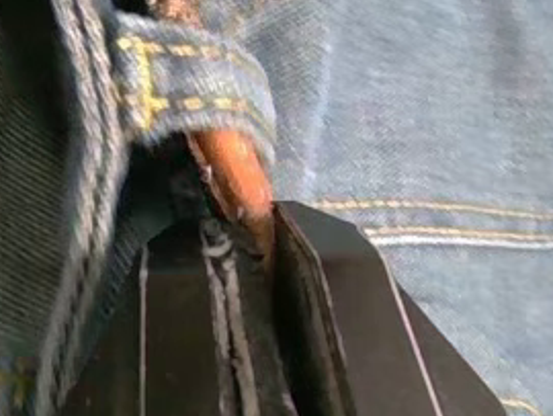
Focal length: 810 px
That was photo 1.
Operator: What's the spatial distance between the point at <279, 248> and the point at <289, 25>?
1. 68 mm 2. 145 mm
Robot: 1
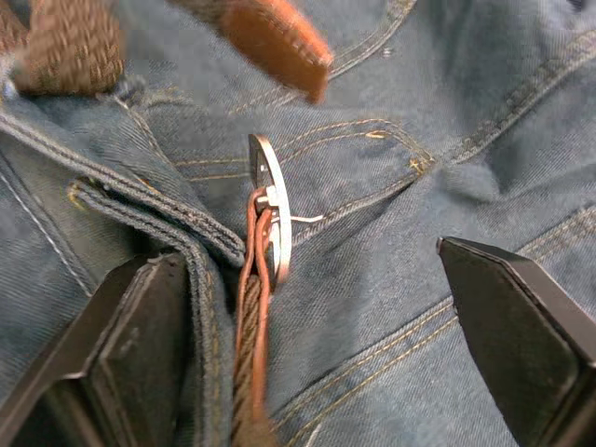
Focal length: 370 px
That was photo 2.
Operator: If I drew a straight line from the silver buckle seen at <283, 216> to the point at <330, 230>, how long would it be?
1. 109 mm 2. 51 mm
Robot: 2
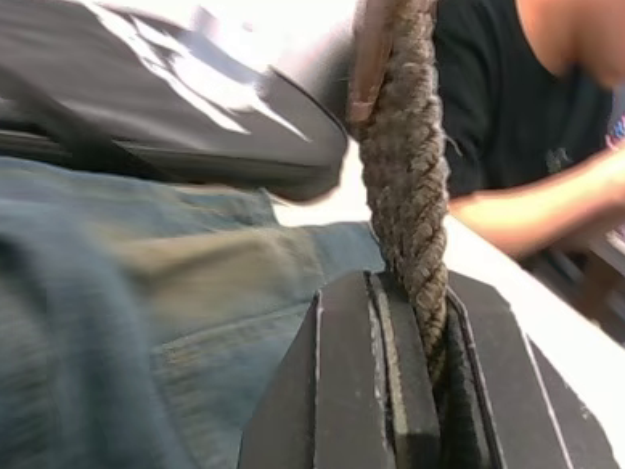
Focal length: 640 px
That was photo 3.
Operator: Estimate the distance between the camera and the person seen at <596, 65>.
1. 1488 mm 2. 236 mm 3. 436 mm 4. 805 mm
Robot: 4
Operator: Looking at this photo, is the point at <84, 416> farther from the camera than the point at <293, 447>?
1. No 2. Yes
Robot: 2
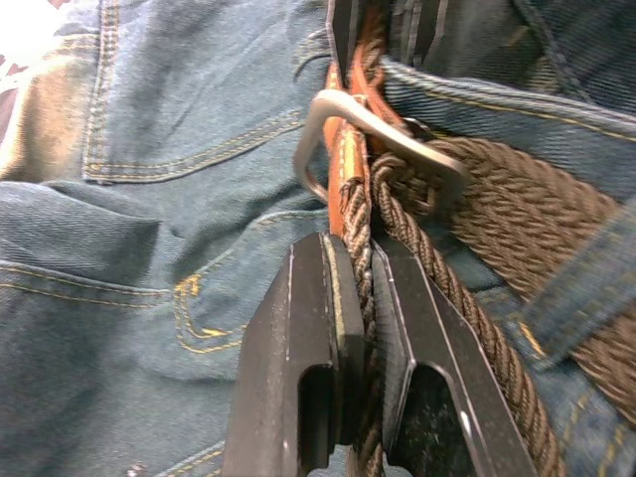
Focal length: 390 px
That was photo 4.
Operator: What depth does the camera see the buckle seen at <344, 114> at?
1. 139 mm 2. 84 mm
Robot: 2
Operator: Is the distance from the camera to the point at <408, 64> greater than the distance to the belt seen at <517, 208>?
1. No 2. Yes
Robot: 2
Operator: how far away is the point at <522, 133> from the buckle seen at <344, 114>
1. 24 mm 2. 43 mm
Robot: 2
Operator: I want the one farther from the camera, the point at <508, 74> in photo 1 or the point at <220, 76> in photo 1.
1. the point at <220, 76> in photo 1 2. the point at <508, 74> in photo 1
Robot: 2
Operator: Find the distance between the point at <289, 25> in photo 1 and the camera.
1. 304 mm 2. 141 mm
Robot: 2
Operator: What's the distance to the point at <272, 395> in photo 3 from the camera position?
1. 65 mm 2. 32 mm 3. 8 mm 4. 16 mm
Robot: 1
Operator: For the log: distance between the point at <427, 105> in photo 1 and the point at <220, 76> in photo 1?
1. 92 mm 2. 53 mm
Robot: 1
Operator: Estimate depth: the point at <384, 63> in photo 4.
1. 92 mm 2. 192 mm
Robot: 1
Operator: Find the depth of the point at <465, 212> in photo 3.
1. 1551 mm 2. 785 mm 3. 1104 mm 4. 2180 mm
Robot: 2
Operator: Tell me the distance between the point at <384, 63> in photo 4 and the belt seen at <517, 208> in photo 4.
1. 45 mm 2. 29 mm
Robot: 1
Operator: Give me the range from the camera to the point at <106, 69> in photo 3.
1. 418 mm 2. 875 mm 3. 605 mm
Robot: 1
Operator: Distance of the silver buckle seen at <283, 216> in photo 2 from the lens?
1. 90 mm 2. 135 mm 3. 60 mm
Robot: 1
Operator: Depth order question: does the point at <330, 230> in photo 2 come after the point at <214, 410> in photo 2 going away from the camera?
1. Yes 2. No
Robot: 1
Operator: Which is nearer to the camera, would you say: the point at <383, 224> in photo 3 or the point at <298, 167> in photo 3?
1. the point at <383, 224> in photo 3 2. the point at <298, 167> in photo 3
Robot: 1
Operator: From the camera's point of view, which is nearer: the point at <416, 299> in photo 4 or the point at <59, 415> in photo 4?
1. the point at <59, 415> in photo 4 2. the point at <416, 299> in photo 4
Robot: 2
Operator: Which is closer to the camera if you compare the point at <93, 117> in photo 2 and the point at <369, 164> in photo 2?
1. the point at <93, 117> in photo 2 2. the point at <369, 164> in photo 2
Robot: 1
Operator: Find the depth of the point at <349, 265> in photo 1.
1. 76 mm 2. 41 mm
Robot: 1
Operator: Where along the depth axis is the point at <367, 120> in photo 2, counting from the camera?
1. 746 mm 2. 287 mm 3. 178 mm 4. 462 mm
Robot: 3
